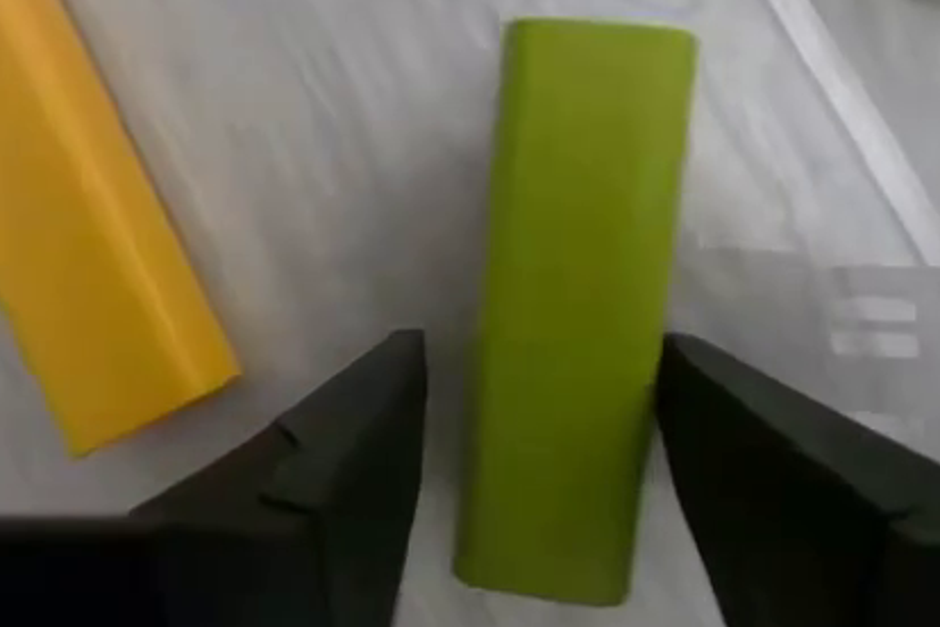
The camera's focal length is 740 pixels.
Prompt: Sweeping the gripper from the image's left edge toward its right edge, which object does it meet first, the yellow block at (39, 171) or the olive green block at (573, 285)?
Response: the yellow block

Prompt: Counting sideways only, which of the olive green block at (573, 285) or the yellow block at (39, 171) sits farther from the right side of the frame?
Response: the yellow block

